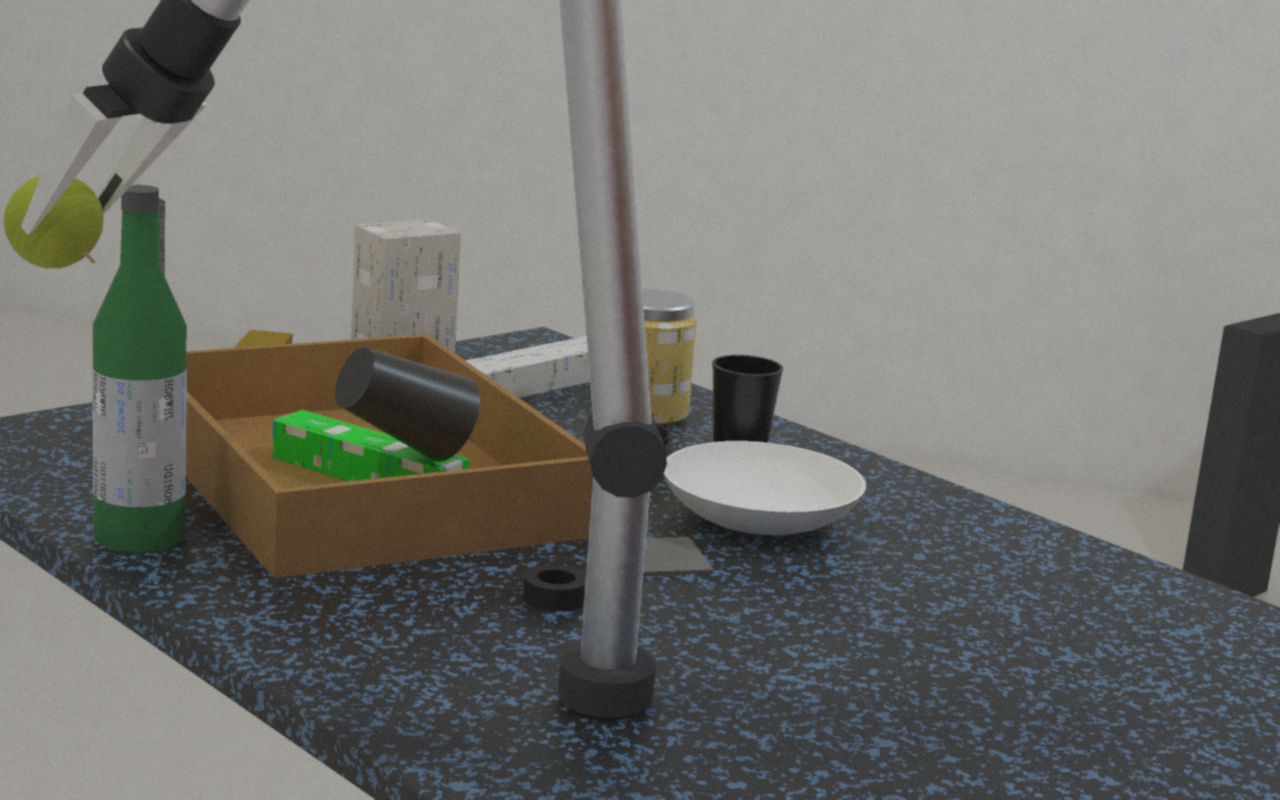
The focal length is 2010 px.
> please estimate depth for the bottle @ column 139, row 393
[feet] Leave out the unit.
5
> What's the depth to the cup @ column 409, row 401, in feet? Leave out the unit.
6
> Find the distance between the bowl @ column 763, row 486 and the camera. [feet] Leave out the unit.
6
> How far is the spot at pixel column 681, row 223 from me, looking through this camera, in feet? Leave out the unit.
16
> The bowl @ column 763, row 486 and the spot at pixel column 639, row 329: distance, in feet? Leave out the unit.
2
